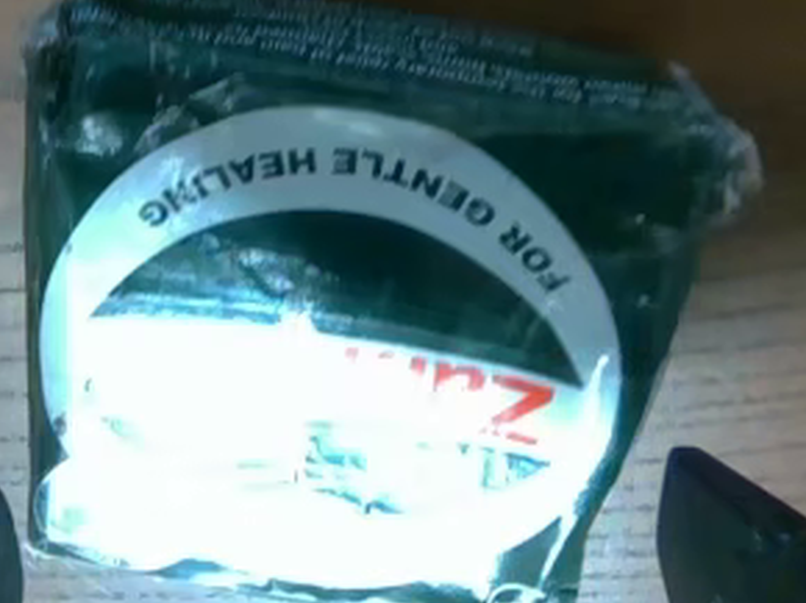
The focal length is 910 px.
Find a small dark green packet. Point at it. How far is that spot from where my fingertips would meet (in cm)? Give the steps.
Where the fingertips would meet: pixel (312, 552), depth ≈ 9.5 cm
Small dark green packet: pixel (373, 207), depth ≈ 8.0 cm
Ahead = object depth − fingertip depth = 8.0 − 9.5 = -1.5 cm
Right of the fingertips ≈ 0.5 cm
Down from the fingertips ≈ -3.6 cm
Total distance = √(ahead² + right² + down²) = √((-1.5)² + 0.5² + (-3.6)²) = 3.9 cm
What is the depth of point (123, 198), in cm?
8.1
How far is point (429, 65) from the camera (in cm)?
8.0
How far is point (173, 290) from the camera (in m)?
0.08
